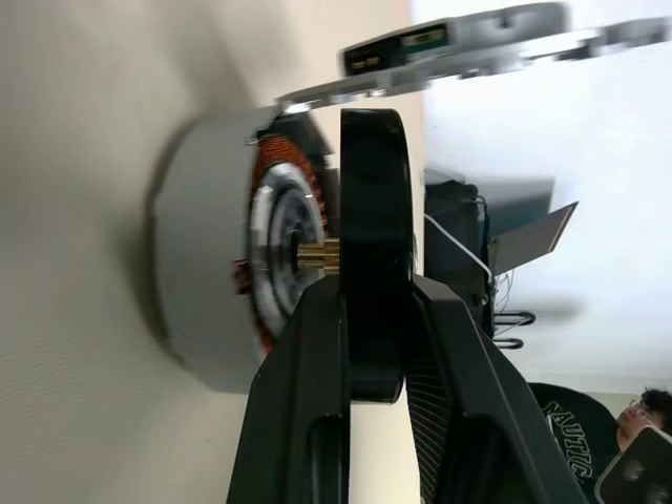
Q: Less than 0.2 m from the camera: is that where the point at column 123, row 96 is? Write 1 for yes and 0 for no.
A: 1
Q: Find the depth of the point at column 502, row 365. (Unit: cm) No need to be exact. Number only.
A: 6
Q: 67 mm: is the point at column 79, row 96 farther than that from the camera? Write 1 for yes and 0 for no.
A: 1
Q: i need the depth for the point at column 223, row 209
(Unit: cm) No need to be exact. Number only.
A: 9
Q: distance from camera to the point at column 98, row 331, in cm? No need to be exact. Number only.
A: 9
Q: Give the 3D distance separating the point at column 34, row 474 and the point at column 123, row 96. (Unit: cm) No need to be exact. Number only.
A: 8
